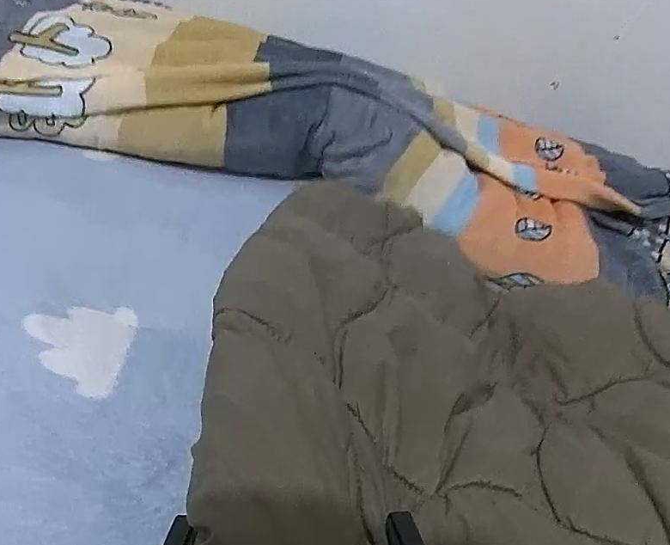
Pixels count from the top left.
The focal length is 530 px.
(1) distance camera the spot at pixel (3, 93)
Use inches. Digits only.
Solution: 19
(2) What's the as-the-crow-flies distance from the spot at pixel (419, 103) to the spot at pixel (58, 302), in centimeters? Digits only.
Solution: 46
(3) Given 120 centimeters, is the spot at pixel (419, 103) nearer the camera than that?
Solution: yep
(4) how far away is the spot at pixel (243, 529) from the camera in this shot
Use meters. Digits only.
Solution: 0.08
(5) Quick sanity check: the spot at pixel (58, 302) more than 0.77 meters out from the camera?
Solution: nope
